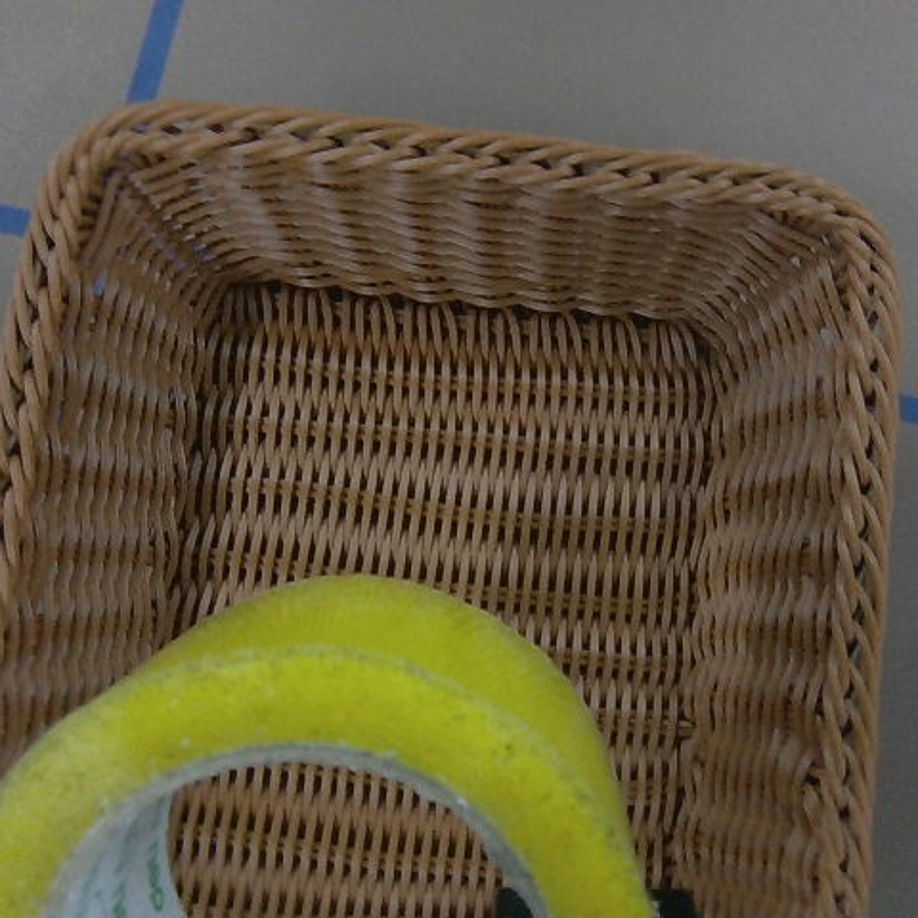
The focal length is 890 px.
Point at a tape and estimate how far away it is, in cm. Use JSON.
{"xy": [387, 677], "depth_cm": 12.2}
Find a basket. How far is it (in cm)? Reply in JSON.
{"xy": [565, 383], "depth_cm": 30.1}
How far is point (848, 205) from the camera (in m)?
0.256
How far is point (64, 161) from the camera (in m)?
0.246
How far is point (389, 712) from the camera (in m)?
0.121
